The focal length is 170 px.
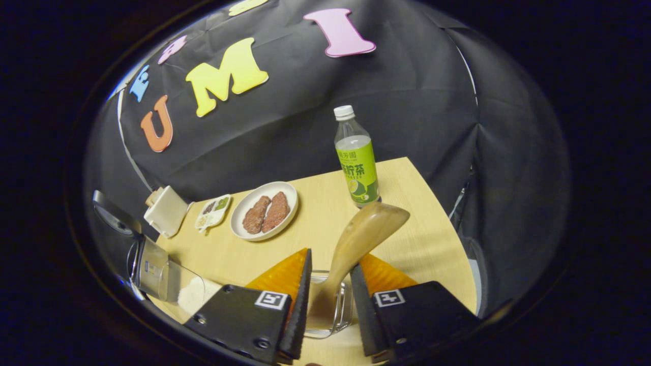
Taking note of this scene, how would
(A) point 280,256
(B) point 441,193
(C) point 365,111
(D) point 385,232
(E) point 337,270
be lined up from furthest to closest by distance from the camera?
(B) point 441,193 → (C) point 365,111 → (A) point 280,256 → (E) point 337,270 → (D) point 385,232

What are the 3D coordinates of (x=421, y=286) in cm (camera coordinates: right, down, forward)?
(5.4, 6.3, 6.2)

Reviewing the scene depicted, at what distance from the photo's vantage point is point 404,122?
19.43 inches

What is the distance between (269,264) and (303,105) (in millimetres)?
534

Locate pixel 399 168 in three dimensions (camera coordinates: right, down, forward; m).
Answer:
(0.200, -0.056, 0.409)

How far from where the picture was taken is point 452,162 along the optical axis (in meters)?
0.560

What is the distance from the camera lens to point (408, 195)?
1.058ft

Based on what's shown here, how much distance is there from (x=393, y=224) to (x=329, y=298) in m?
0.104

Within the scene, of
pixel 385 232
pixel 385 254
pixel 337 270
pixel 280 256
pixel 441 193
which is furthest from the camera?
pixel 441 193

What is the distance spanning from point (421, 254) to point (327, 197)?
0.261 m

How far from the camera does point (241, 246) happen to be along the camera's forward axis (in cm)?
34.4

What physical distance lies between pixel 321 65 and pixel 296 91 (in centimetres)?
13.8

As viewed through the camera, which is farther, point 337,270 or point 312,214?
point 312,214

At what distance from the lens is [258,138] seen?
1.863 feet

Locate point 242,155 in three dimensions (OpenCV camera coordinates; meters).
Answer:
(-0.345, -0.147, 0.610)

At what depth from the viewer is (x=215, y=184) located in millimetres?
694

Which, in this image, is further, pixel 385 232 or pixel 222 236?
pixel 222 236

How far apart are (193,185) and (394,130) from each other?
3.211ft

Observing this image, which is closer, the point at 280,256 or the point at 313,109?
the point at 280,256

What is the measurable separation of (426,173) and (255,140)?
72.9 cm

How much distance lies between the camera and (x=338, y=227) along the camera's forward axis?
319 mm

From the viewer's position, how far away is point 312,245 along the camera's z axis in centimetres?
30.1

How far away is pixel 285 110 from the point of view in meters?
0.502
